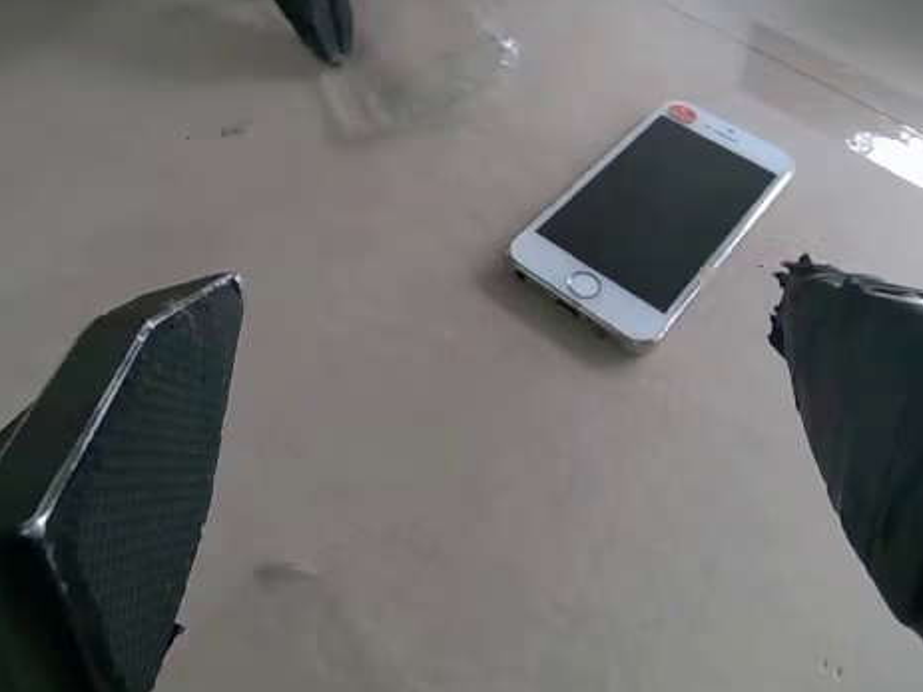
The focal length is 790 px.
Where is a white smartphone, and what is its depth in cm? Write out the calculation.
Pixel: (624, 246)
Edge pixels: (595, 167), (717, 266)
Size in pixels = √((717 - 595)² + (266 - 167)²) = 157 px
Real size ≈ 5.7 cm
Distance from the camera = focal length · real size / size in pixels = 790 · 5.7 / 157 = 28.7 cm
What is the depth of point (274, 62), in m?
0.33
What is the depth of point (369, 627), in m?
0.18
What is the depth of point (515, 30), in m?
0.36
